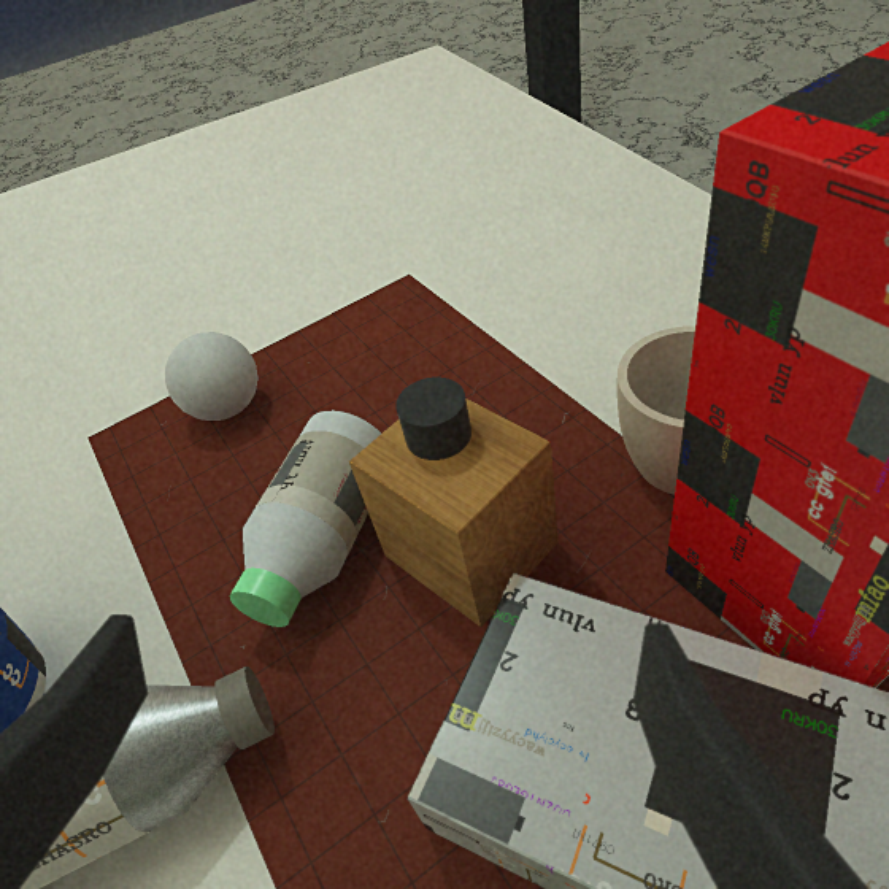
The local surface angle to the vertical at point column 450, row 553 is 0 degrees.
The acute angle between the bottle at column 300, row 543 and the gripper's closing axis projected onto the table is 72 degrees.
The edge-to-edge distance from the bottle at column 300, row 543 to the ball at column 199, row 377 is 6.8 centimeters.
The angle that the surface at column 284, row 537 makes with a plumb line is 54 degrees.
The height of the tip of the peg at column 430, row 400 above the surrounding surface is 2.2 centimeters.
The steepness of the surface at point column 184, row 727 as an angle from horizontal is 34 degrees.
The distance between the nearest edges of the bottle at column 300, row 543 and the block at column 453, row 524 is 1.0 centimeters.
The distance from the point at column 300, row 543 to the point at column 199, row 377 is 15.3 centimeters.
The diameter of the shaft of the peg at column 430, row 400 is 3.0 centimeters.
